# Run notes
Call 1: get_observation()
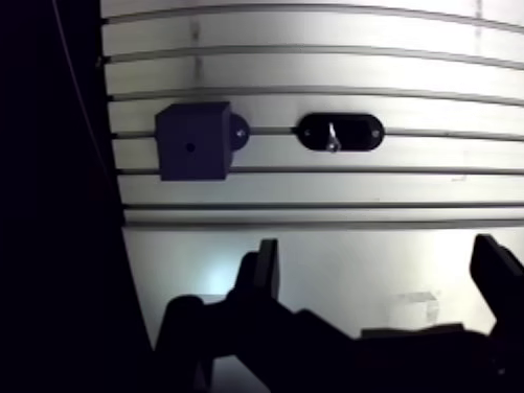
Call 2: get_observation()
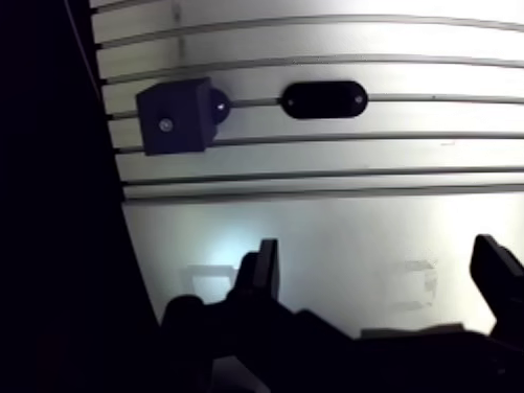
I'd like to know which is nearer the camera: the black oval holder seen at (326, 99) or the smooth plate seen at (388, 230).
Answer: the black oval holder
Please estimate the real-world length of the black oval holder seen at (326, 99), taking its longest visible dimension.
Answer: 111mm
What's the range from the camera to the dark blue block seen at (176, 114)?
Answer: 425mm
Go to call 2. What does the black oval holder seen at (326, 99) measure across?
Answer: 46mm
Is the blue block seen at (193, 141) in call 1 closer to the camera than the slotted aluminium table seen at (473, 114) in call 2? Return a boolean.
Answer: true
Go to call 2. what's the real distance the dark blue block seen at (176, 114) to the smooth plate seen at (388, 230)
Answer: 320mm
